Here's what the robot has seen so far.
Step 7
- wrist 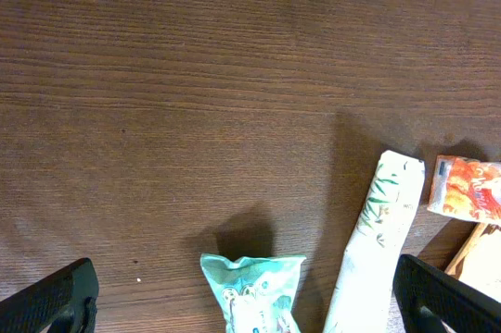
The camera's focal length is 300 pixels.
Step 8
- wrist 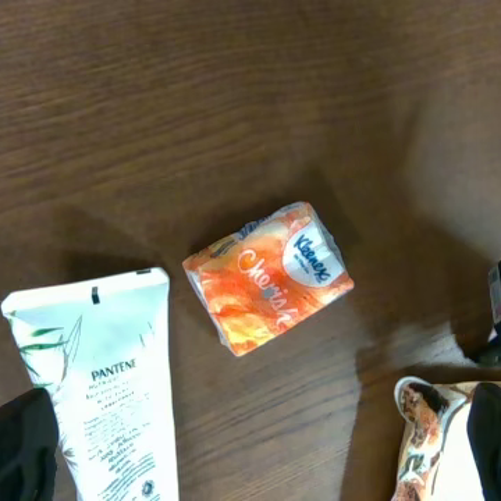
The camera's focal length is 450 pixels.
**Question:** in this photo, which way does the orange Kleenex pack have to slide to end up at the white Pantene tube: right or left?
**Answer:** Left

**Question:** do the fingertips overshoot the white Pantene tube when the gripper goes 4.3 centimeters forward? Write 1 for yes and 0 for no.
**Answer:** 0

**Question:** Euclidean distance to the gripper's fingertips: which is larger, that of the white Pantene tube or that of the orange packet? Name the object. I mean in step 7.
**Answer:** The orange packet

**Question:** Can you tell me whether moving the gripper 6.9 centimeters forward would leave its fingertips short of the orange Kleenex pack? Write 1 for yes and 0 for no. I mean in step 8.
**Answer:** 1

